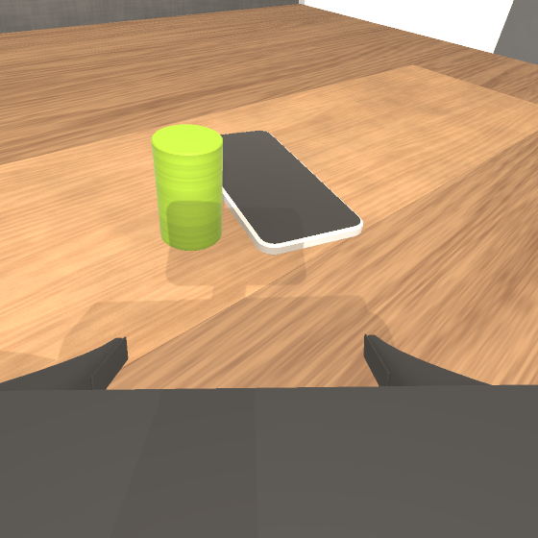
- The cylinder: how far in front of the fingers, along the direction the hand points?
- Roughly 0.085 m.
- The phone: how far in front of the fingers, along the direction the hand points?
- Roughly 0.153 m.
- The spot at pixel (275,380): how far in front of the fingers, along the direction the hand points?
- Roughly 0.030 m.
- The spot at pixel (34,128): how far in front of the fingers, along the direction the hand points?
- Roughly 0.235 m.
- The spot at pixel (231,335): how far in front of the fingers, along the direction the hand points?
- Roughly 0.051 m.
- I need to line up with the spot at pixel (34,128). How far sideways?
- 0.189 m left.
